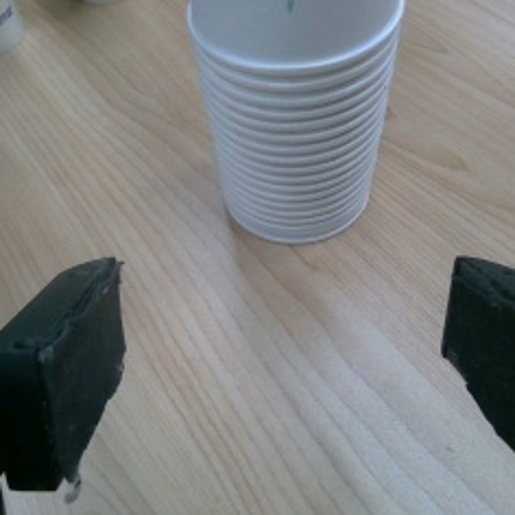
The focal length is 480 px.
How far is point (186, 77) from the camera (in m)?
0.292
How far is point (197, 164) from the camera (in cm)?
25.4
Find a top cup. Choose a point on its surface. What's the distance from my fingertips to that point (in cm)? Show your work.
Where the fingertips would meet: pixel (283, 289), depth ≈ 11.2 cm
Top cup: pixel (289, 38), depth ≈ 13.5 cm
Ahead = object depth − fingertip depth = 13.5 − 11.2 = 2.3 cm
Right of the fingertips ≈ 0.4 cm
Down from the fingertips ≈ -7.0 cm
Straight-line distance = √(ahead² + right² + down²) = √(2.3² + 0.4² + (-7.0)²) = 7.4 cm
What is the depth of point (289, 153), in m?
0.172
